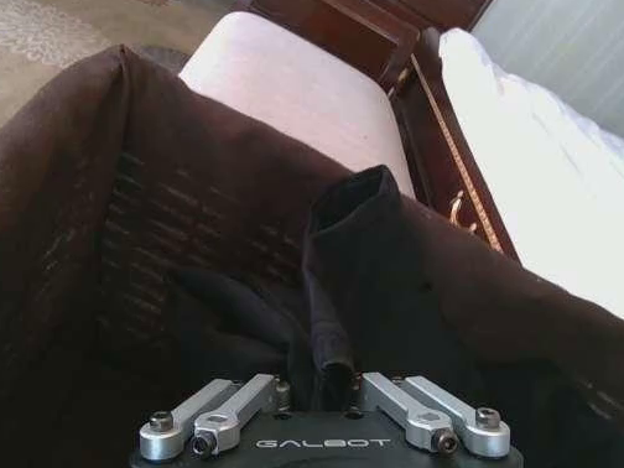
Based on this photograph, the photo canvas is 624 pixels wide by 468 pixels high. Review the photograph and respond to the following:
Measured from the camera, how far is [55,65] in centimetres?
143.8

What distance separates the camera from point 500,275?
277 millimetres

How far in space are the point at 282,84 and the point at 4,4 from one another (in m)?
1.204

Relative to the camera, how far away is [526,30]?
3.180 m

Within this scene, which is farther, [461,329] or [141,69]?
[461,329]

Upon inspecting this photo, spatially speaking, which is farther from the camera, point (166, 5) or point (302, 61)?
point (166, 5)

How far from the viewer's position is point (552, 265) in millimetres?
563

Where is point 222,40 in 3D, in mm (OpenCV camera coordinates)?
(-185, -397, 1012)

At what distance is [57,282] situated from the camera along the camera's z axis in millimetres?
212

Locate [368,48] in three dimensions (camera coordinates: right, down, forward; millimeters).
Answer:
(157, -522, 1421)

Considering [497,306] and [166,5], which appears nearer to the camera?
[497,306]

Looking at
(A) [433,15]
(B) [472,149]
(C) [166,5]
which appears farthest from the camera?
(A) [433,15]

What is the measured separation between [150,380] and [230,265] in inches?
4.61

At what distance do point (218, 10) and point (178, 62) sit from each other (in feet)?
2.906

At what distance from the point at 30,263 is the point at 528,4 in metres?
3.533

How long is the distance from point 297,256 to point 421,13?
2733 millimetres

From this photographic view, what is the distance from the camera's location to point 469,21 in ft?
8.827

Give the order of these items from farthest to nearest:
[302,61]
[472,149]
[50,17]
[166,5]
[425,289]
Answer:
[166,5]
[50,17]
[302,61]
[472,149]
[425,289]

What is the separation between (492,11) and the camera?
122.49 inches

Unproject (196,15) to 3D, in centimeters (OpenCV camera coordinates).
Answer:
(-56.7, -106.5, 240.3)

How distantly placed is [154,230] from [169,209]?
18 mm

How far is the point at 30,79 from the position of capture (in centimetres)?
133.3

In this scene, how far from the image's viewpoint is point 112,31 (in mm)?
1819
